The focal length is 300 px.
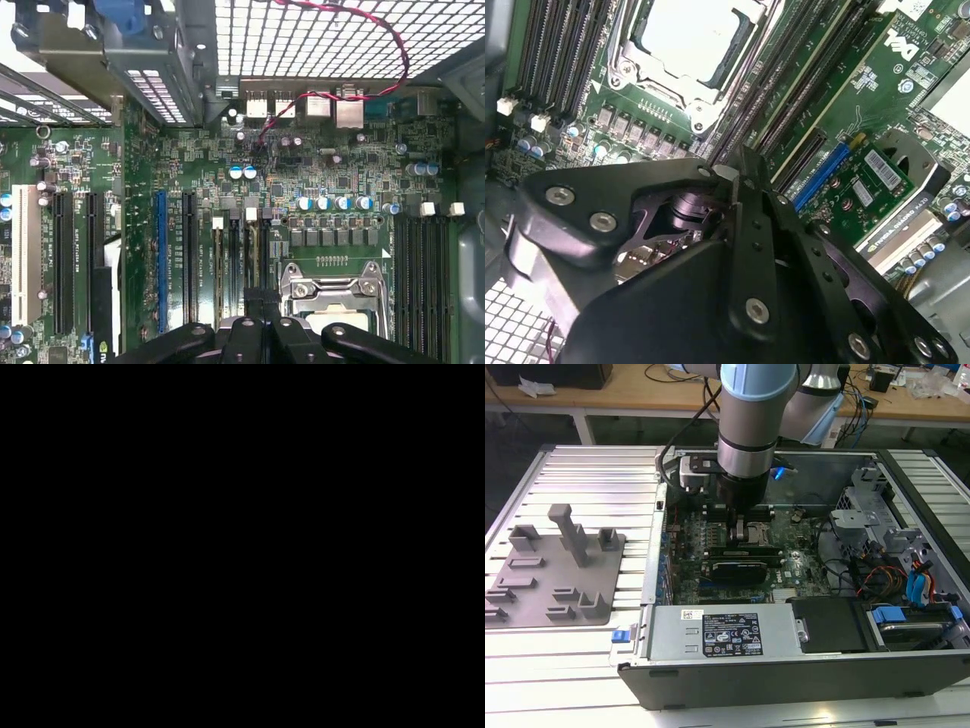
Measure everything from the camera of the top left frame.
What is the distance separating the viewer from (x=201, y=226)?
7.85 inches

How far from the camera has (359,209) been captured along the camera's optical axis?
206 mm

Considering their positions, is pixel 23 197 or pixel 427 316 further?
pixel 427 316

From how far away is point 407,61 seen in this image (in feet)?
0.343

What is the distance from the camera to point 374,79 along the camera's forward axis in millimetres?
171

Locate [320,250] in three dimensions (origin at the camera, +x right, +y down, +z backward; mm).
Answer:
(54, 44, -204)

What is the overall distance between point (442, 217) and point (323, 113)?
106 mm

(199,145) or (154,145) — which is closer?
(154,145)

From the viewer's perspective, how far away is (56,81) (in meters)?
0.119

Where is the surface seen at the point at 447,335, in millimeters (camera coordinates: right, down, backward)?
(143, 104, -205)

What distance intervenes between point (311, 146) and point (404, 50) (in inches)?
4.12

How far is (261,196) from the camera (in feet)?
0.665

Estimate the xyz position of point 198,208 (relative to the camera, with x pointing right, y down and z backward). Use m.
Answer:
(-0.028, 0.014, -0.200)

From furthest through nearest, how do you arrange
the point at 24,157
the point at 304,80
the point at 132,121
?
the point at 24,157 > the point at 304,80 > the point at 132,121

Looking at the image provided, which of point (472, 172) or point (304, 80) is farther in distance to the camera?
point (472, 172)

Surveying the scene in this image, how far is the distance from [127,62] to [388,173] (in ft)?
0.591

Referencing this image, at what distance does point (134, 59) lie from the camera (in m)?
0.096

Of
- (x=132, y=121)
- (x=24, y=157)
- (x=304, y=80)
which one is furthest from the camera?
(x=24, y=157)

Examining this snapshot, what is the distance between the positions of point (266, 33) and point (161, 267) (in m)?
0.147

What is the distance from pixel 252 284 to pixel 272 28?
15.1 cm

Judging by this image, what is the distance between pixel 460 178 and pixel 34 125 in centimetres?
28.9

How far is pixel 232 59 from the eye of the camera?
0.144 m

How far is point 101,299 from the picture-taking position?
12.9 centimetres
